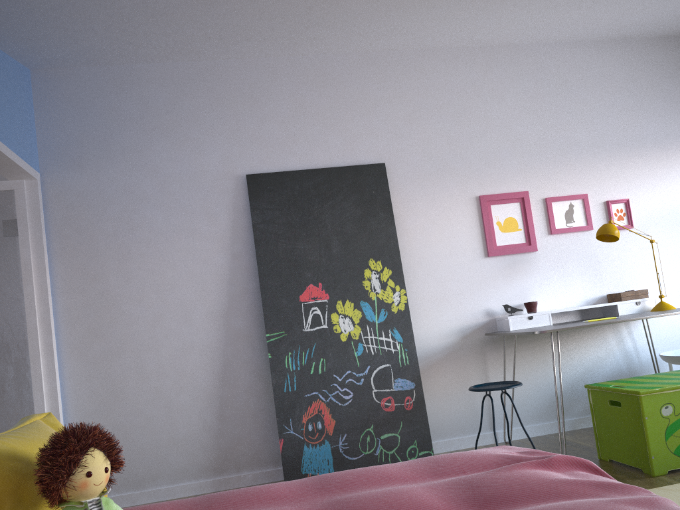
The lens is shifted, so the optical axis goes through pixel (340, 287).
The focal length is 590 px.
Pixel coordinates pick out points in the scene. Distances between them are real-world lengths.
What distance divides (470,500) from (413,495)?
0.47ft

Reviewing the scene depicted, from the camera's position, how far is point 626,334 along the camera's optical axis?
14.0ft

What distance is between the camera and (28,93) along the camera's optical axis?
369cm

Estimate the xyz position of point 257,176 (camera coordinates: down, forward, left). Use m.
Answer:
(-0.74, 3.92, 0.55)

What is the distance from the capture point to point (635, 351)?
427 centimetres

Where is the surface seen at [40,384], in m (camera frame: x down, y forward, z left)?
(0.58, 3.51, 1.79)

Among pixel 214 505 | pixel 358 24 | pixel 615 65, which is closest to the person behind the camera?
pixel 214 505

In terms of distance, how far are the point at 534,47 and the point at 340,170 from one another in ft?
5.87

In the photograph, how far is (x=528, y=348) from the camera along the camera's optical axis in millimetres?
4139

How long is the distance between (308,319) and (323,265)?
0.37 meters

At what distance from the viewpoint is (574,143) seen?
4346 mm

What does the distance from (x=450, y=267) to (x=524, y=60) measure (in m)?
1.67

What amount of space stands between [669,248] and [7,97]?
453 centimetres

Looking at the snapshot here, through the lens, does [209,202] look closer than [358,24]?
No

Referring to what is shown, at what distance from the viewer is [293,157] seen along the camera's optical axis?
4004 mm

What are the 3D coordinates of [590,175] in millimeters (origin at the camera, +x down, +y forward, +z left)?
(-825, 4341, -1846)

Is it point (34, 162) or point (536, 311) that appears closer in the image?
point (34, 162)

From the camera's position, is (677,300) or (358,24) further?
(677,300)

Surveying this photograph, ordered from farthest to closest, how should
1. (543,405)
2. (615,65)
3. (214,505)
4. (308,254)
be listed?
(615,65) → (543,405) → (308,254) → (214,505)

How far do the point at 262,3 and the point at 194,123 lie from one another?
46.6 inches

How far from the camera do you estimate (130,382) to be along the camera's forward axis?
146 inches

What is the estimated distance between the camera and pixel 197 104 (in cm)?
394

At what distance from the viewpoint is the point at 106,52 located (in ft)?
11.6
